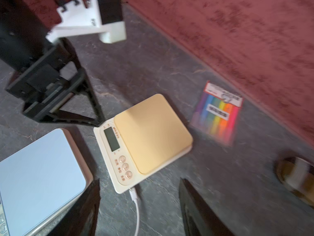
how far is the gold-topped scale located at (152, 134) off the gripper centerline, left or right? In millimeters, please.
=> 28 millimeters right
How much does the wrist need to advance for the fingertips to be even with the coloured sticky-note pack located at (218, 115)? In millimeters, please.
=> 222 millimeters
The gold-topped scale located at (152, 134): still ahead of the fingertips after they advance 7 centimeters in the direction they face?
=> Yep
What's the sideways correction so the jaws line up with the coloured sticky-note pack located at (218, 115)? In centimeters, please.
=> 18.6 centimeters right
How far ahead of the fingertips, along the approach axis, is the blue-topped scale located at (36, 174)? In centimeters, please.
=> 10.6 centimeters
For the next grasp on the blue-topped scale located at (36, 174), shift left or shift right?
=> Left
